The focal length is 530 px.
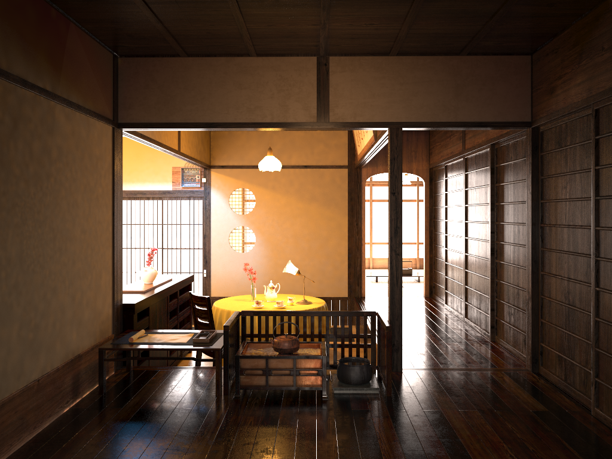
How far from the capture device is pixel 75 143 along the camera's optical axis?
364 centimetres

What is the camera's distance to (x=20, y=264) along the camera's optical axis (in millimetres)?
2970

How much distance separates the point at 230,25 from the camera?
3687 mm

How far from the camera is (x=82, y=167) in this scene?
3.76m

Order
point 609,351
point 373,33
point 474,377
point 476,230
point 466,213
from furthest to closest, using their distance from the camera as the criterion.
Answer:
1. point 466,213
2. point 476,230
3. point 474,377
4. point 373,33
5. point 609,351

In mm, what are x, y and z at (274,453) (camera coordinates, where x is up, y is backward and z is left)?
(-1291, -2854, 169)

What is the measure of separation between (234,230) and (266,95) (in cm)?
717

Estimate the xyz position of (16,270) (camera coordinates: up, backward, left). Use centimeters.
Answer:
(-31, -293, 160)

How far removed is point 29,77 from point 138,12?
32.5 inches

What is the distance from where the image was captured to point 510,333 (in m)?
5.01

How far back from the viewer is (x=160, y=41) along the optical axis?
4.03 m

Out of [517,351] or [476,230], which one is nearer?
[517,351]

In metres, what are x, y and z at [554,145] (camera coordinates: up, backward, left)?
(0.53, -4.07, -1.91)

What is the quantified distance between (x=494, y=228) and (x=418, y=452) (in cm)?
305

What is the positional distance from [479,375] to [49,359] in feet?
10.3

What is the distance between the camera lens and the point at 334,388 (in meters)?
3.82

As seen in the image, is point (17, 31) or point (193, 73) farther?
point (193, 73)

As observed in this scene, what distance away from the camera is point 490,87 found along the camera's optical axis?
14.3 feet

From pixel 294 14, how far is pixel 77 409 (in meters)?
2.98

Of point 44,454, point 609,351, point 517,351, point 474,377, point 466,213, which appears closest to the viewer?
point 44,454

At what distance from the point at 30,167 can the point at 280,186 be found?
534 cm

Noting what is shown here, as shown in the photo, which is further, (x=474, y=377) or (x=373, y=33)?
(x=474, y=377)

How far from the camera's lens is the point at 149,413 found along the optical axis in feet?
11.3
